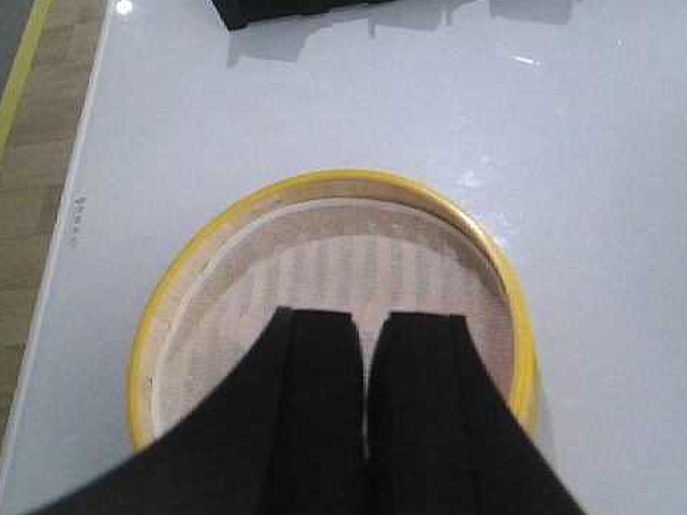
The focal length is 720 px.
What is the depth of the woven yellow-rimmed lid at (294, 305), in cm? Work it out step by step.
Actual size ≈ 21.6 cm
Endpoints: (144, 313), (522, 294)
Size in the image = √((522 - 144)² + (313 - 294)²) = 378 px
Distance from the camera = focal length · actual size / size in the image = 720 · 21.6 / 378 = 41.1 cm
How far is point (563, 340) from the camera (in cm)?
41.7
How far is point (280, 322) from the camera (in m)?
0.11
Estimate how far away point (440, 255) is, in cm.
42.6
